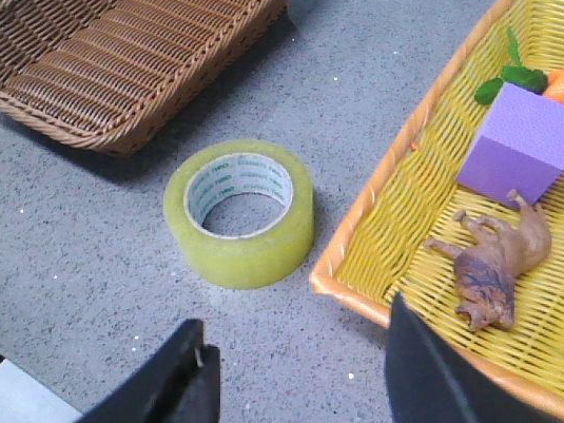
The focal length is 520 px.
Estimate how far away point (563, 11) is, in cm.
47.7
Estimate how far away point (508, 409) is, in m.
0.074
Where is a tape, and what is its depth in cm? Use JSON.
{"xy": [236, 167], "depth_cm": 42.0}
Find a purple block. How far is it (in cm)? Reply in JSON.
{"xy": [522, 143], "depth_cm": 36.5}
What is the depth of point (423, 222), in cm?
39.0
